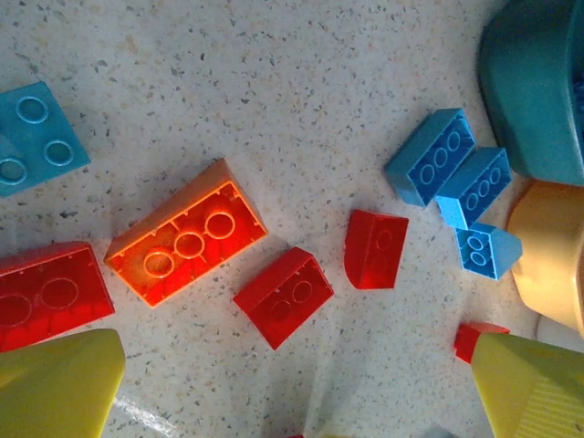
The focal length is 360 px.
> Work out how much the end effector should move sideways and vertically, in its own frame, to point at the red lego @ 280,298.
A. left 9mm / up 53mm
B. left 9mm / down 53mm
B
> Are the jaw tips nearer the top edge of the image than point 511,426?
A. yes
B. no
A
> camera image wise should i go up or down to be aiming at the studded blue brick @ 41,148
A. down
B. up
B
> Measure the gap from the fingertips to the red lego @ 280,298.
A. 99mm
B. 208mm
A
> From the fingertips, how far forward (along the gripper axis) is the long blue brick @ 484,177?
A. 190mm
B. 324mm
A
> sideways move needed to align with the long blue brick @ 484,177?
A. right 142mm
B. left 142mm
A
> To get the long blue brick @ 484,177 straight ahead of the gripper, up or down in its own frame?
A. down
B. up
A
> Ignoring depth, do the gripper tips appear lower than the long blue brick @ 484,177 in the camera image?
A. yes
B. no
A
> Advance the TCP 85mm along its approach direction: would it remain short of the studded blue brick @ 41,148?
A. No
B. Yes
A
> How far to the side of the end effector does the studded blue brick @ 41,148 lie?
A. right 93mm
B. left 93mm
B
